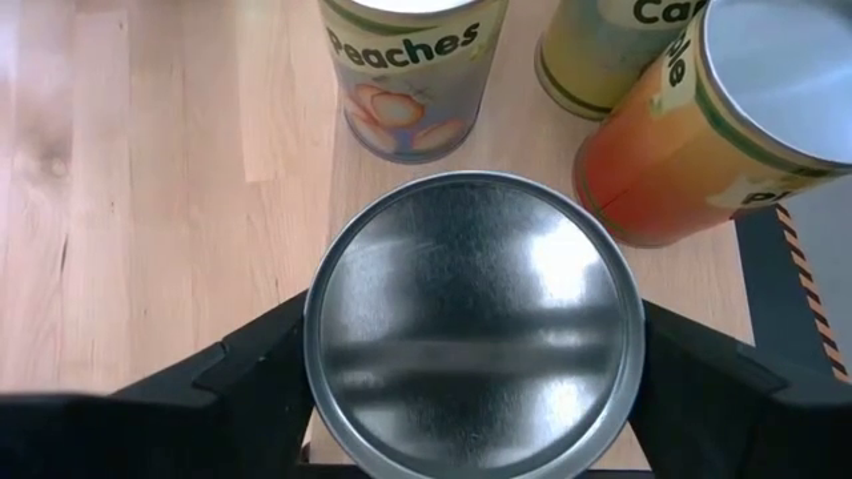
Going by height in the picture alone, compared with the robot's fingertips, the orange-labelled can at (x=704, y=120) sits higher.
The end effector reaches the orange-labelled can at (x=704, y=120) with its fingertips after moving 2.8 inches right, 1.7 inches up and 1.4 inches forward.
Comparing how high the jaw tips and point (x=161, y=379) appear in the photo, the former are higher.
